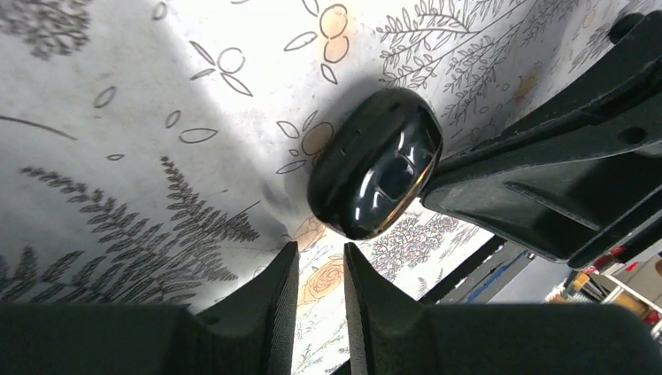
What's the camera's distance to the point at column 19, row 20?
~6.6 centimeters
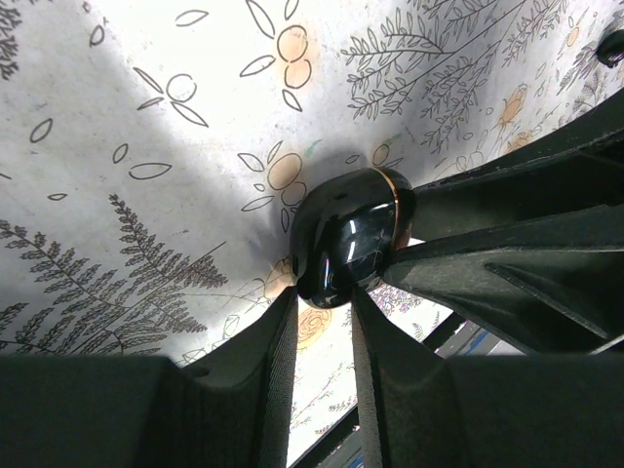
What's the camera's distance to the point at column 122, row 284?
~11.4 centimeters
